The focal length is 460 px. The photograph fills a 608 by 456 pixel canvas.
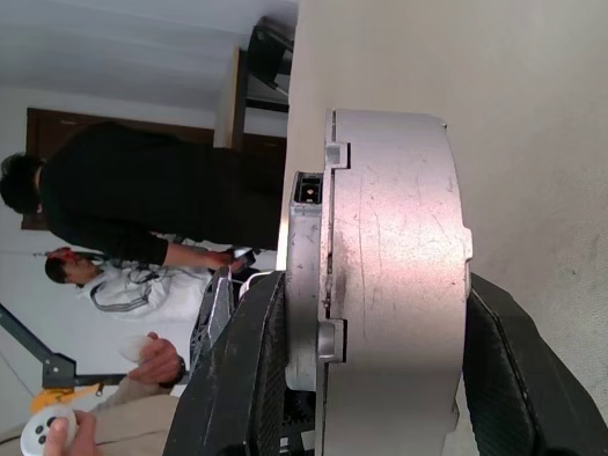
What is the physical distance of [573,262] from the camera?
6.53 inches

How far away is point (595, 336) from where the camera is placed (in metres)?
0.156

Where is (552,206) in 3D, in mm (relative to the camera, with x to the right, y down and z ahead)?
(98, -8, 175)

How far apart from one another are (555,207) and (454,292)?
0.121m

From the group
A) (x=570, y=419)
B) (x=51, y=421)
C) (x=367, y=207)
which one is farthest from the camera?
(x=51, y=421)

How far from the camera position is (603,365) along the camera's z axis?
6.01 inches

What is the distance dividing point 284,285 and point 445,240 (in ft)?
0.107

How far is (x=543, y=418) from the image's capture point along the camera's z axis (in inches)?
2.45

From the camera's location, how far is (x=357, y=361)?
79 mm

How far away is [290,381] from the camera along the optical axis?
9.7cm

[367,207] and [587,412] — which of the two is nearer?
[587,412]

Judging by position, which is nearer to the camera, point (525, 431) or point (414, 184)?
point (525, 431)

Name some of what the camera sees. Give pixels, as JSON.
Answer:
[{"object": "white controller", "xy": [46, 438]}]

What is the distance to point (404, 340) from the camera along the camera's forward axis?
78mm

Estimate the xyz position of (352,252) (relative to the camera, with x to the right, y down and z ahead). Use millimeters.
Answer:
(9, 4, 80)

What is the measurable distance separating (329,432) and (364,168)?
5.1 cm

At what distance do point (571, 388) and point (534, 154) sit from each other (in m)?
0.143

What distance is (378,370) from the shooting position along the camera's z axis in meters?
0.079
